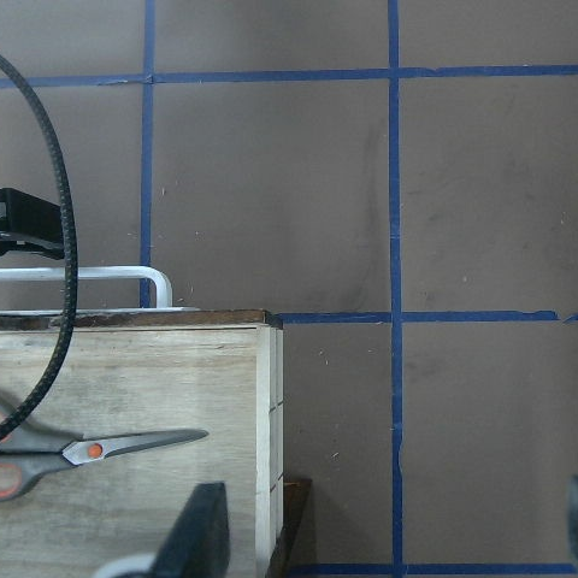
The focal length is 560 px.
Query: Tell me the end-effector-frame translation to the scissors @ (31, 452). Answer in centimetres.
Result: left: 24.9, down: 8.6, forward: 23.9
